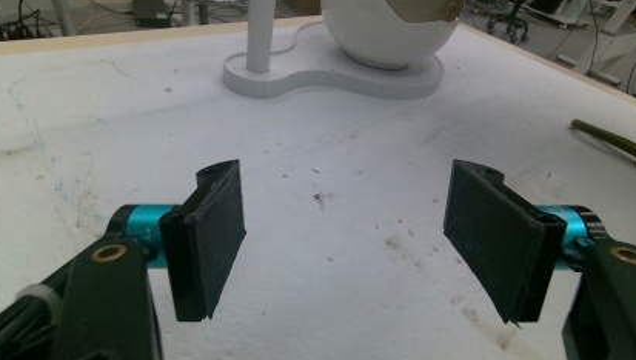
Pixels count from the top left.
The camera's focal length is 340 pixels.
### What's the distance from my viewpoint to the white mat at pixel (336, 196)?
21.0 centimetres

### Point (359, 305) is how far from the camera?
15.8 centimetres

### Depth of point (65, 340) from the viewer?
4.7 centimetres

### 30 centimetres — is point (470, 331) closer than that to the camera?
yes

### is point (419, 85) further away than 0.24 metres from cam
yes

